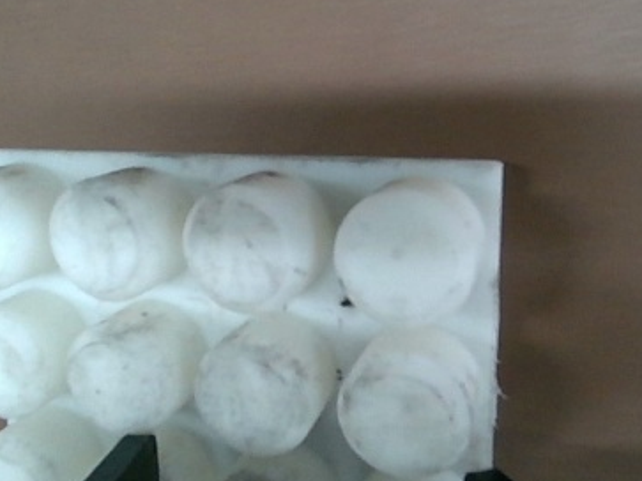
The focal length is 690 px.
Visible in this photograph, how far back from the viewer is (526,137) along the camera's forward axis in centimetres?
13.4

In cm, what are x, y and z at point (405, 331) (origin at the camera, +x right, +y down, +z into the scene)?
(1.7, 1.8, 13.8)

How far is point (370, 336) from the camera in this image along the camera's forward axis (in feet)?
0.482

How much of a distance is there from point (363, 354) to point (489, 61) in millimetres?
64

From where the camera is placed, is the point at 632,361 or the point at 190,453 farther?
the point at 190,453

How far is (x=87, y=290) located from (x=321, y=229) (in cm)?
5.1

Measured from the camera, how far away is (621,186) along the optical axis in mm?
131

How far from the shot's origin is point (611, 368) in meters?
0.140

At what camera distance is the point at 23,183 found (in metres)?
0.153

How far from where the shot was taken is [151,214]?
5.56 inches

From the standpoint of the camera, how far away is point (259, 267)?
134 millimetres

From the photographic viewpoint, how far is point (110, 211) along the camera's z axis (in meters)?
0.139

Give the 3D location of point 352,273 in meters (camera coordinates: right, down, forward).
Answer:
(0.006, 0.006, 0.129)

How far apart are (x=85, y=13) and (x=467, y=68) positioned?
3.50 inches

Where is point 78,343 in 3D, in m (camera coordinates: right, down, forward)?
(-0.054, 0.023, 0.157)

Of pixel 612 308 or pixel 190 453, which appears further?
pixel 190 453

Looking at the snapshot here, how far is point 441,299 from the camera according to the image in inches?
4.95

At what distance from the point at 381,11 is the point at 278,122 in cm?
3.3

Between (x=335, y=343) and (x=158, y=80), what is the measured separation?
0.072m

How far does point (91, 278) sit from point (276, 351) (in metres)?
0.041
